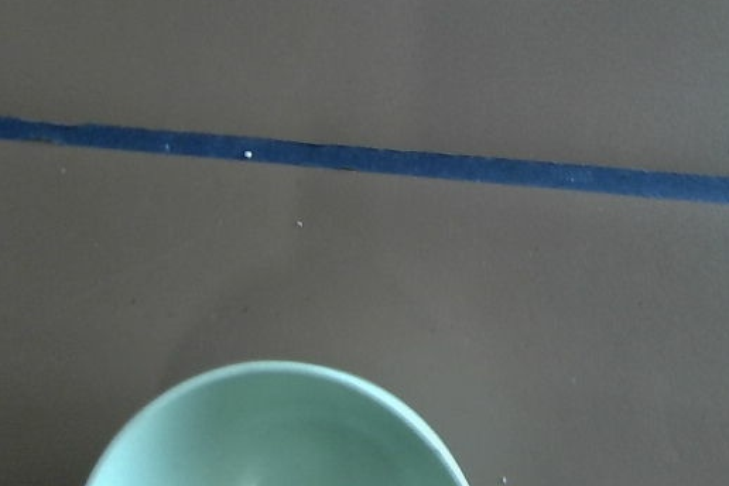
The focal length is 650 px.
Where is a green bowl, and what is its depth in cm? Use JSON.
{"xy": [256, 457], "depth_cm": 23.6}
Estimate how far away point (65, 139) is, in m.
0.270
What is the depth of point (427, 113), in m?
0.254
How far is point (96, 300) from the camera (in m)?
0.266
